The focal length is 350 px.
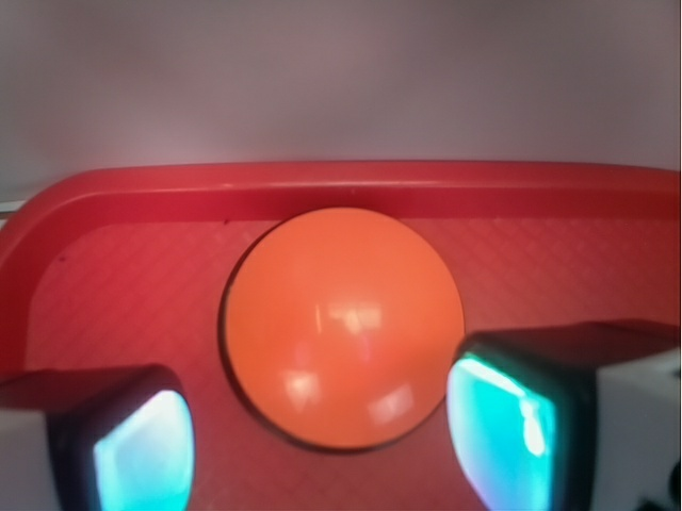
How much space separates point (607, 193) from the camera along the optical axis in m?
0.139

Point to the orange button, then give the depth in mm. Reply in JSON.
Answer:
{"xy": [341, 325], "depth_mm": 100}

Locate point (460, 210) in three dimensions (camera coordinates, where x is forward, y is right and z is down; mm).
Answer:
(143, 56, -21)

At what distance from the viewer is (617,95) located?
107 mm

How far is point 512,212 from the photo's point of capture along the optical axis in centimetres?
14.5

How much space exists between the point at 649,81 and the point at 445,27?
7.5 centimetres

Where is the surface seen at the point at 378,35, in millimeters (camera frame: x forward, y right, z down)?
(93, 15, -61)

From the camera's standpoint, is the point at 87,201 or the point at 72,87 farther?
the point at 87,201

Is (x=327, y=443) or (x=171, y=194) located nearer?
(x=327, y=443)

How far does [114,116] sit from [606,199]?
194 millimetres

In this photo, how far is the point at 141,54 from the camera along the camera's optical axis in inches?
3.77

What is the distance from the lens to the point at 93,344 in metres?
0.131

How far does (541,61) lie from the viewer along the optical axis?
0.098 metres

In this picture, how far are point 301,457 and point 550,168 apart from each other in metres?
0.149

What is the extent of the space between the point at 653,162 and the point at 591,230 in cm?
3.9

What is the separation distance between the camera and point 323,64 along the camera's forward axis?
101mm

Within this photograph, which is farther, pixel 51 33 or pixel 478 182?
pixel 478 182

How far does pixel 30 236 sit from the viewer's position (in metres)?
0.127
